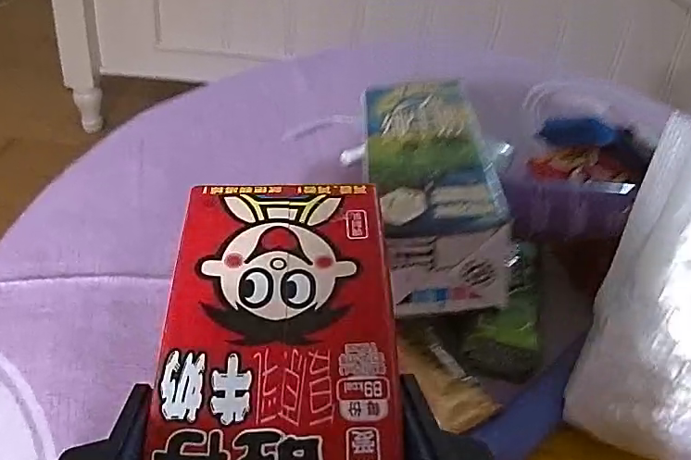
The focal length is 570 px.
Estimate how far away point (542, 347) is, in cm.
19.1
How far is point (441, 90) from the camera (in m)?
0.246
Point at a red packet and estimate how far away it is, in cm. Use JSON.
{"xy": [274, 414], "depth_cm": 10.0}
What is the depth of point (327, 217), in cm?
12.9
